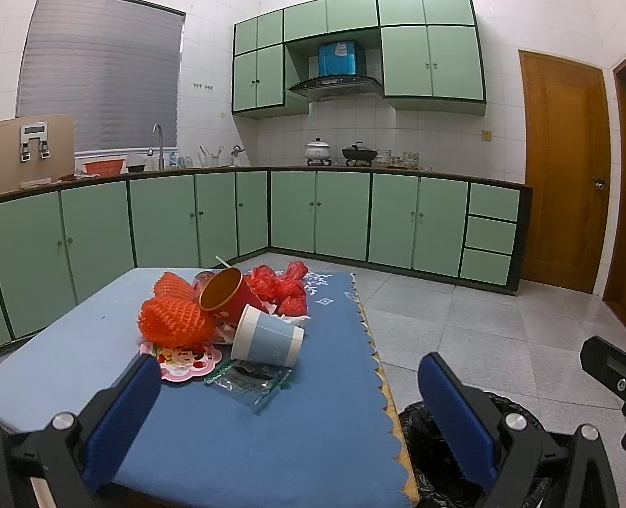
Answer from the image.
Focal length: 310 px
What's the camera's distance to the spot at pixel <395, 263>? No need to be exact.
about 92 inches

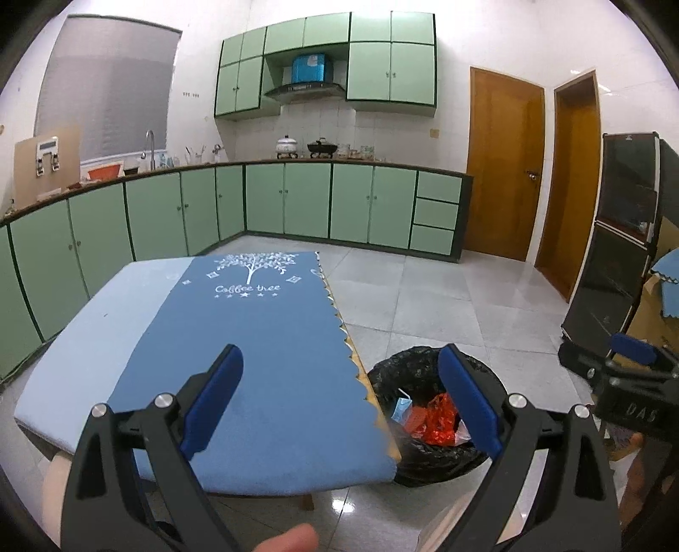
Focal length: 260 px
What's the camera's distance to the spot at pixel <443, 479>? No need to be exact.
about 16 inches

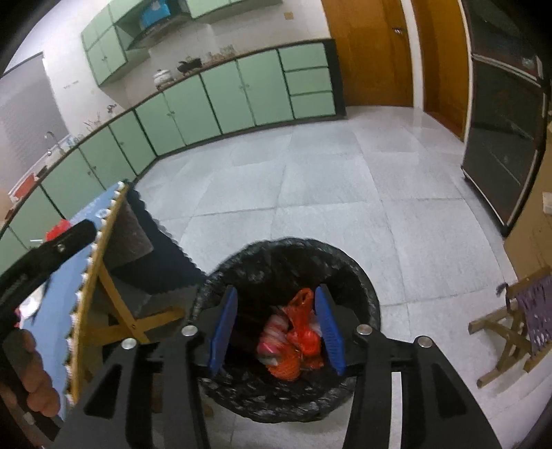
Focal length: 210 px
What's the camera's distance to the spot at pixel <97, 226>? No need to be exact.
about 12 inches

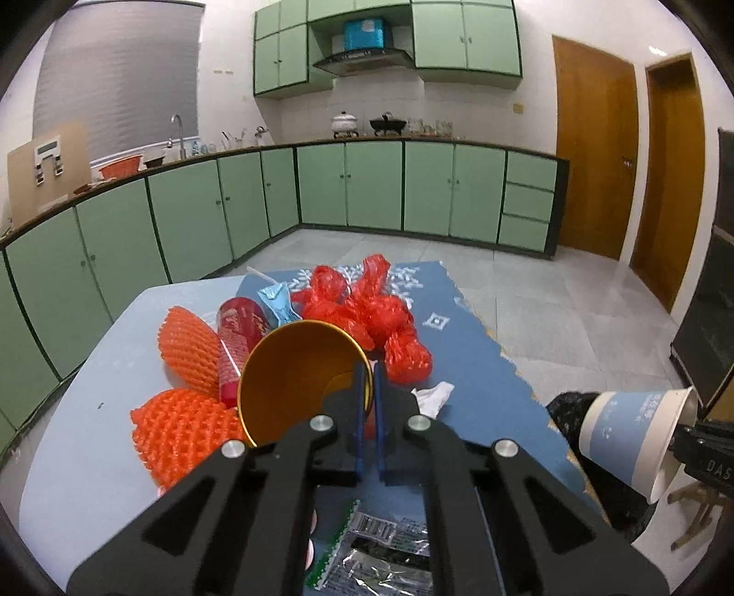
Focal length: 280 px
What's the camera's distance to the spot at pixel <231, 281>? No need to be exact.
about 17 inches

